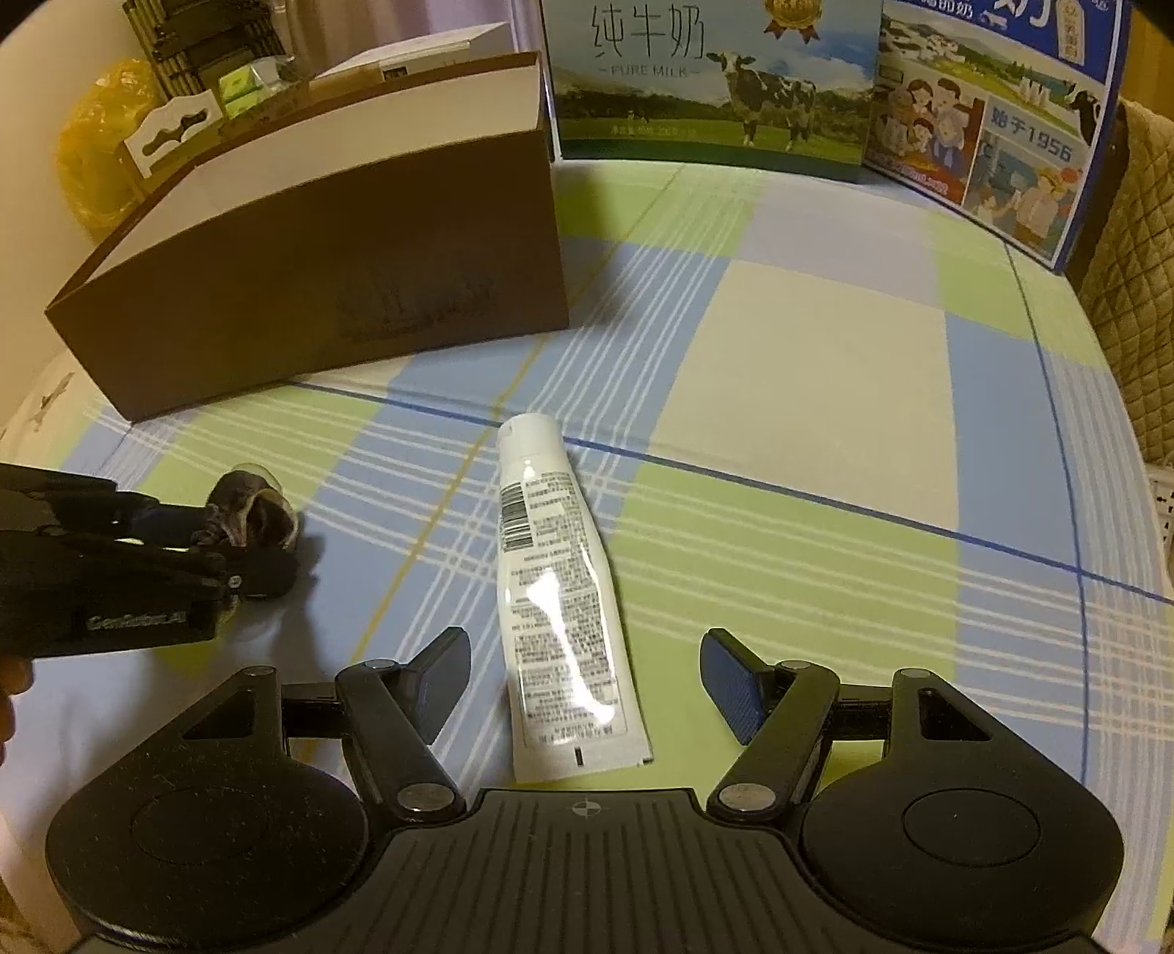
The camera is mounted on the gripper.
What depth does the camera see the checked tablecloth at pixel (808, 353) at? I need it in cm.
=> 26.8 centimetres.
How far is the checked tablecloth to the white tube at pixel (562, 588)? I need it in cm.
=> 18.3 centimetres.
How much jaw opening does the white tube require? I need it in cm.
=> 4.3 centimetres.
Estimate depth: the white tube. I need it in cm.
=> 19.4 centimetres.
